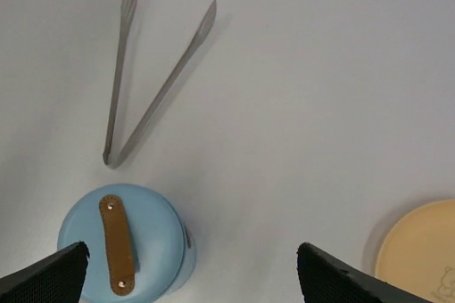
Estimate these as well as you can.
Is the brown handle at x=113, y=216 further left than the gripper is? True or false?
Answer: true
to reach the lid at x=155, y=226 do the jaws go right? True or false?
Answer: false
Tell me the along-axis distance from the gripper's tips to the brown handle at x=113, y=216. (Unit: millimeters) A rough figure will do.
Answer: 94 millimetres
